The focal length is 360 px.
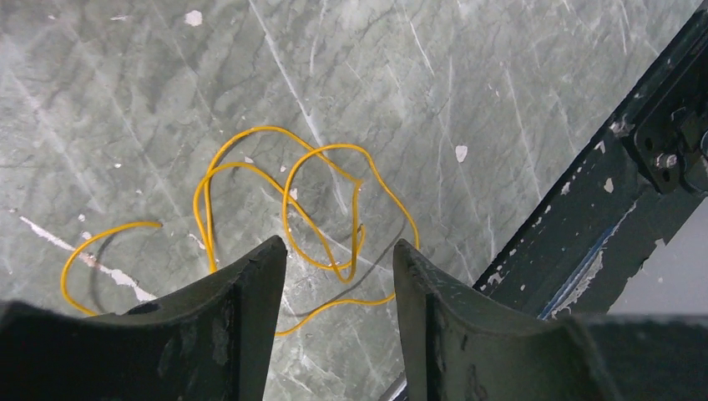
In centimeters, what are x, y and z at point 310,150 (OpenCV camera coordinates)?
(-2.3, -2.8, 19.1)

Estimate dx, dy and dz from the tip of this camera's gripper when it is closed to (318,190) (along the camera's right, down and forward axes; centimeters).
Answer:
(-1.3, -2.4, 4.8)

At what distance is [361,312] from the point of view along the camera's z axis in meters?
0.219

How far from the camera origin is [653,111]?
0.254m

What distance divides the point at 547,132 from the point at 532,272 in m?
0.099

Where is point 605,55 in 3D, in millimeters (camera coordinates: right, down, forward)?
(173, -101, 244)

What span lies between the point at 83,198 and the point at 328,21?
0.144 metres

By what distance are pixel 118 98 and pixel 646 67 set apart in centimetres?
33.5

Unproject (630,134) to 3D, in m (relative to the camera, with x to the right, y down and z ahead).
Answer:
(0.198, -0.048, 0.254)

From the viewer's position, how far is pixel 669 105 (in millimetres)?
258

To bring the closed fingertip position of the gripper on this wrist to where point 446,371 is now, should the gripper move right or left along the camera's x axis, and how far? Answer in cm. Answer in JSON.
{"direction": "right", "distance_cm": 2.3}

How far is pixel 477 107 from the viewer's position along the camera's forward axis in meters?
0.219

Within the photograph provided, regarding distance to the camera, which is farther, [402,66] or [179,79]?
[402,66]

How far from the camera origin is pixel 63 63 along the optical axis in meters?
0.151

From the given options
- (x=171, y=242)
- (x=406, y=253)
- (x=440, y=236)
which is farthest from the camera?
(x=440, y=236)

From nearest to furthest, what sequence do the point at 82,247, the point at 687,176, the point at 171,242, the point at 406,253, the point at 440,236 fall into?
the point at 406,253 < the point at 82,247 < the point at 171,242 < the point at 440,236 < the point at 687,176

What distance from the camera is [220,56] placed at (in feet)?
0.558

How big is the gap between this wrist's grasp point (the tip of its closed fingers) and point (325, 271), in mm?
63

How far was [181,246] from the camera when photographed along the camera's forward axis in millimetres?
180

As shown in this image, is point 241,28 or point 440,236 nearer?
point 241,28

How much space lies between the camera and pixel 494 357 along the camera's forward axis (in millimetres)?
47

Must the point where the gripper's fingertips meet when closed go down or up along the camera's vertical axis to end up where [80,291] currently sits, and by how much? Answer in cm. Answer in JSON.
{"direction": "down", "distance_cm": 2.4}

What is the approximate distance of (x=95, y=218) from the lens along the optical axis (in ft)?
0.543

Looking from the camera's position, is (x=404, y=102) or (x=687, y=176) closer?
(x=404, y=102)

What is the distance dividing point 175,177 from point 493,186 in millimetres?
186

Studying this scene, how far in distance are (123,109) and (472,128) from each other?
18.6 cm

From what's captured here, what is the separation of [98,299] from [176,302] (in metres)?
0.124
